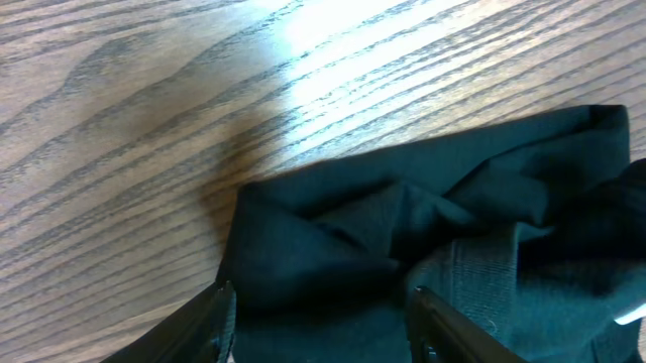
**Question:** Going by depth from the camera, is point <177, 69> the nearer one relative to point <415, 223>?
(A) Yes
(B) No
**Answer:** A

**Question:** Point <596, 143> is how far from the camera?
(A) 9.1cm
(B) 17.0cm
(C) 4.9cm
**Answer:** B

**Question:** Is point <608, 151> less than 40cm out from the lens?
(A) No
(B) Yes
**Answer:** B

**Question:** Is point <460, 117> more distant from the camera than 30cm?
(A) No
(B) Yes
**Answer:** A

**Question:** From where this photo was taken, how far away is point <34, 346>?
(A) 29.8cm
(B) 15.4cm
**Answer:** B

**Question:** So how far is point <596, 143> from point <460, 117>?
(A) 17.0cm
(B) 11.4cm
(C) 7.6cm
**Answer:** C

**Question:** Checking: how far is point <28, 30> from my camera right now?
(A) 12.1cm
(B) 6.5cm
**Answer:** A

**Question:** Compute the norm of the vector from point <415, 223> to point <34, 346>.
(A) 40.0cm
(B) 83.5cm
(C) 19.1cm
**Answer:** C

